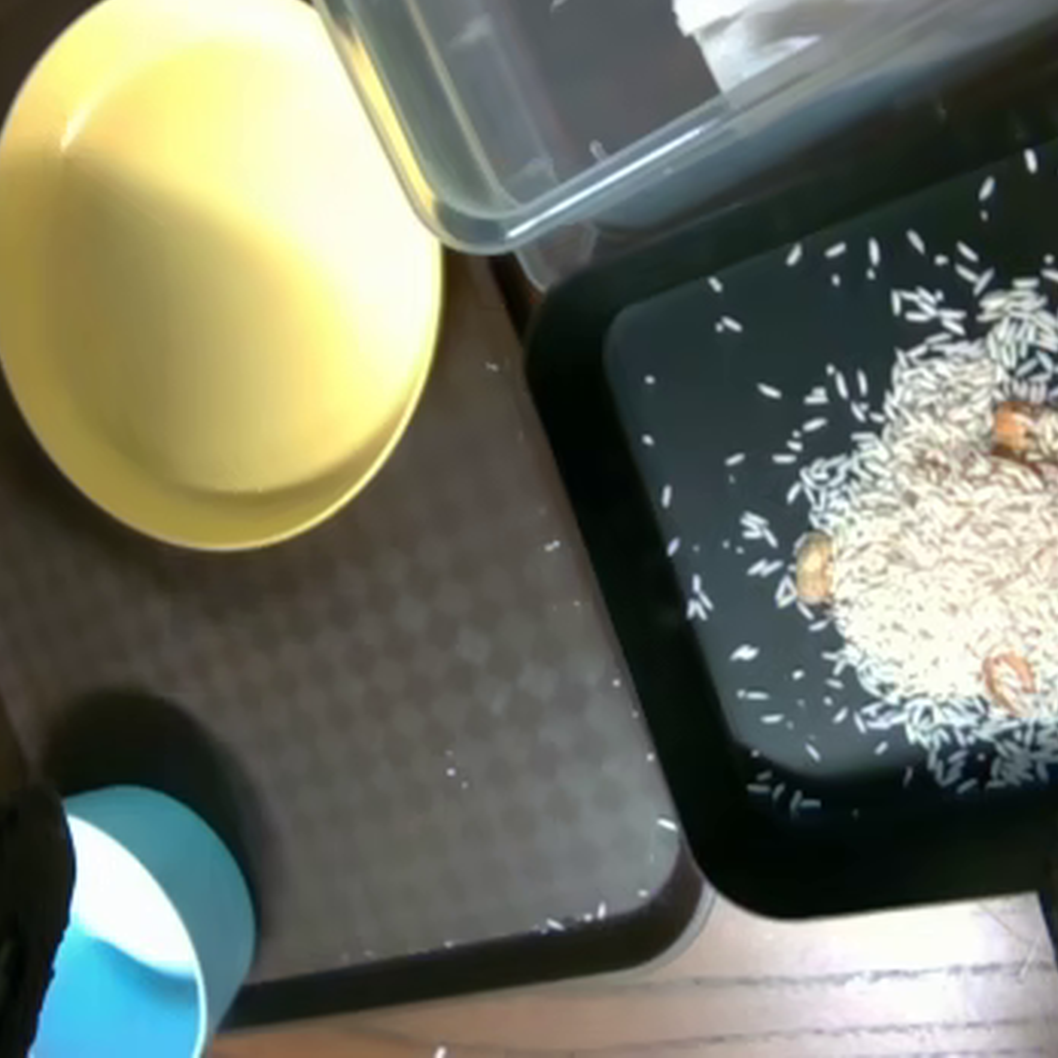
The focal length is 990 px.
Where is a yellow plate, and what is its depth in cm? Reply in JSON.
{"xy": [211, 250], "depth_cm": 34.1}
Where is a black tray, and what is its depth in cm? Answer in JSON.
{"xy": [901, 843], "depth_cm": 28.9}
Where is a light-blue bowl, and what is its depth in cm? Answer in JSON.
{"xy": [165, 1010], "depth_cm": 39.1}
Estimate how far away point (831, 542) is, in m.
0.284
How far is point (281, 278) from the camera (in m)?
0.333
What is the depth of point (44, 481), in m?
0.389
